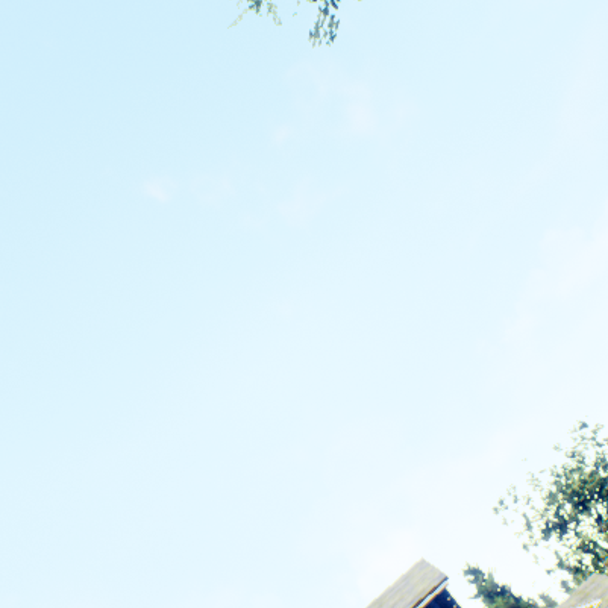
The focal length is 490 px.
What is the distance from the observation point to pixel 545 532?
39911mm

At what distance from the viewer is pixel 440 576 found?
421 inches

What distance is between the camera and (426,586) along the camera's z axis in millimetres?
10944

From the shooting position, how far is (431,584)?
35.1ft

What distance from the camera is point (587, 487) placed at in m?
39.1
